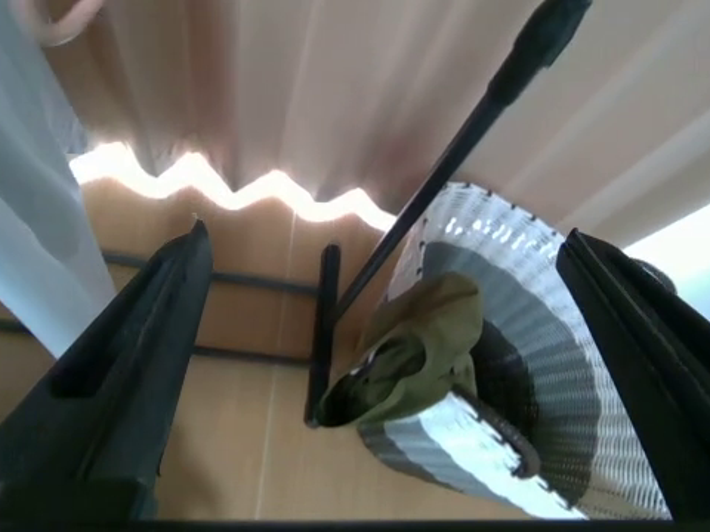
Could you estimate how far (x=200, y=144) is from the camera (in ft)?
3.036

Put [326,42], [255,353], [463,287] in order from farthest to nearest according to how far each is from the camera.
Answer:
[255,353] > [326,42] > [463,287]

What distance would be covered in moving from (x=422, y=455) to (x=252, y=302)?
44.6 cm

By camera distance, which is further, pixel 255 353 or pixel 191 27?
pixel 255 353

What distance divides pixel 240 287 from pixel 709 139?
907 mm

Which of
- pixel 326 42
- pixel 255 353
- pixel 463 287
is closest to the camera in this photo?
pixel 463 287

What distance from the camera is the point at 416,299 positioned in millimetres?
541

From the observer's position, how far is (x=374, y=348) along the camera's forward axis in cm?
54.0

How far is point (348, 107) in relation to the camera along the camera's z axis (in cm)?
80.9

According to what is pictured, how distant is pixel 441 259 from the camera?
80.1 cm

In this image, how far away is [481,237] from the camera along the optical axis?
0.758m

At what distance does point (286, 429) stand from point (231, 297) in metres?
0.278

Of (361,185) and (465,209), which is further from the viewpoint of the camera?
(361,185)

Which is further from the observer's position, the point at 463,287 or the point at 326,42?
the point at 326,42

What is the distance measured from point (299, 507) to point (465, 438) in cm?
43.0

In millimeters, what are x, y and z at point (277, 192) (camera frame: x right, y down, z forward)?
(-169, -161, 1063)

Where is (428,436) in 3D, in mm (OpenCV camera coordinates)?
(104, 239, 657)

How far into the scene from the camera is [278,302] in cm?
97.9

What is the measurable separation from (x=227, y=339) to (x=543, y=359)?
595 millimetres

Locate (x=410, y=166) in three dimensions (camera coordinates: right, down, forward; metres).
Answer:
(0.113, -0.196, 0.942)

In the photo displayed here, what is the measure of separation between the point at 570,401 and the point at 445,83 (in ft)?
1.848

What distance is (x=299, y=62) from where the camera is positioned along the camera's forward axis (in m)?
0.728

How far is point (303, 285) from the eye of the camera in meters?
1.001
